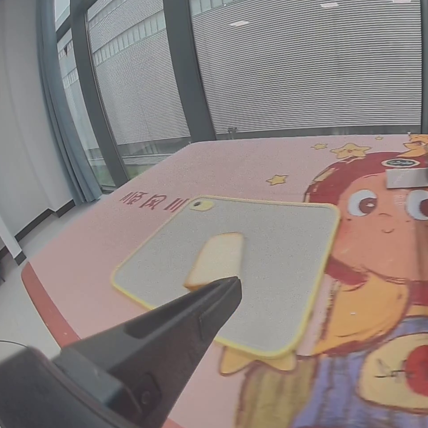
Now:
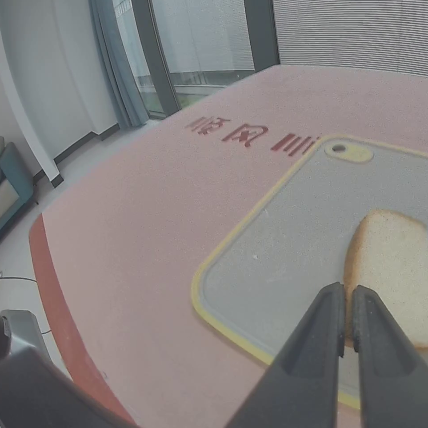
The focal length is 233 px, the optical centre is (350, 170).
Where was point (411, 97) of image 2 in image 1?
[269, 157]
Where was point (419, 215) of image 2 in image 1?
[220, 235]
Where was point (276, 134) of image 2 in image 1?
[170, 199]
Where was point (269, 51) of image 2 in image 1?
[203, 121]
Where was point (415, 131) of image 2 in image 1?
[252, 185]
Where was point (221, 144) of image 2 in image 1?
[138, 210]
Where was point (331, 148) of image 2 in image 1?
[193, 204]
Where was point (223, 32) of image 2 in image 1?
[162, 105]
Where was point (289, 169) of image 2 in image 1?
[169, 219]
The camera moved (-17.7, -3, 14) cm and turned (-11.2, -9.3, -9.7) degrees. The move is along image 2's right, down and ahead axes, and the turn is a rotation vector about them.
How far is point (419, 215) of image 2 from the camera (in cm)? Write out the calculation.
Match in image 1: (220, 235)
Lens distortion: too large to triangulate
Depth by eye ≈ 16.2 cm
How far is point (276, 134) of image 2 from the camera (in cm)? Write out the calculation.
Match in image 1: (170, 199)
Lens distortion: too large to triangulate
Depth by eye ≈ 26.4 cm
